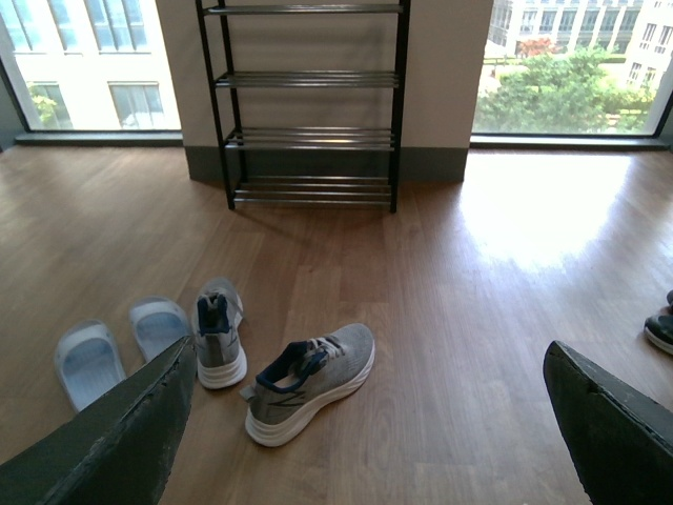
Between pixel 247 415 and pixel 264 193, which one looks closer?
pixel 247 415

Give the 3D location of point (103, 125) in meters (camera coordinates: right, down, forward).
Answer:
(-1.063, -0.601, 1.894)

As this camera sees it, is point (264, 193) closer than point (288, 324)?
No

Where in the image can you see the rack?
(309, 105)

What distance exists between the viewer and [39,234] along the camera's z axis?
1.15 metres

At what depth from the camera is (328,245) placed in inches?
42.47

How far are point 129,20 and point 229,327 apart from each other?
1557 mm

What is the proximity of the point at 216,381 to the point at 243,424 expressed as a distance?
3.57 inches

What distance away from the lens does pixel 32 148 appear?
174.1cm

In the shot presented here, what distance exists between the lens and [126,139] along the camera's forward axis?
1755 millimetres

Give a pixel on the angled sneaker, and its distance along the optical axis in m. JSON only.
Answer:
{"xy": [309, 381], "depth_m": 0.634}

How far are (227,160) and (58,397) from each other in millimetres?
858

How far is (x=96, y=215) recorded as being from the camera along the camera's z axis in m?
1.24

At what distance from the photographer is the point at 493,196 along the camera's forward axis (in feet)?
4.31

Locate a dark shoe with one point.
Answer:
(663, 327)

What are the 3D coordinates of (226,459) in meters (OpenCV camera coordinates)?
(-0.162, 0.296, 0.612)

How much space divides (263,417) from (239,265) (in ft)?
1.52

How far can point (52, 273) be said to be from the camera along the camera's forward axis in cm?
99.8

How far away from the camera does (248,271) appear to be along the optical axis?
986 millimetres

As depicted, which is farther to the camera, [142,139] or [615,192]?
[142,139]
